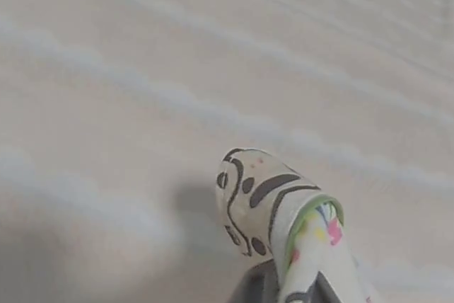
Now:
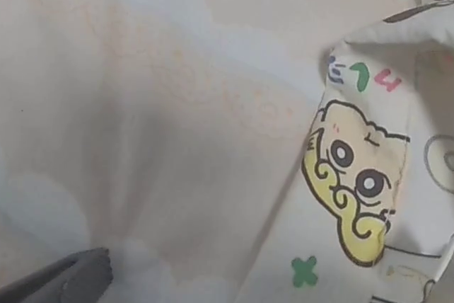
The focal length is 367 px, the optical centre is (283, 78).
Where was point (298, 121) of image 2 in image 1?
moved
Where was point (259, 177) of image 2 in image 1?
moved
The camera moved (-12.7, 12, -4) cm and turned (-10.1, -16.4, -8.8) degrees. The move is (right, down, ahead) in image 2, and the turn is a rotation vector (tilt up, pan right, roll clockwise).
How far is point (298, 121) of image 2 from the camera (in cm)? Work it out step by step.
Same point in image 1: it moved, so can't triangulate
Estimated depth: about 11.2 cm
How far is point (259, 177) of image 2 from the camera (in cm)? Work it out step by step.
Same point in image 1: it moved, so can't triangulate
Estimated depth: about 9.7 cm
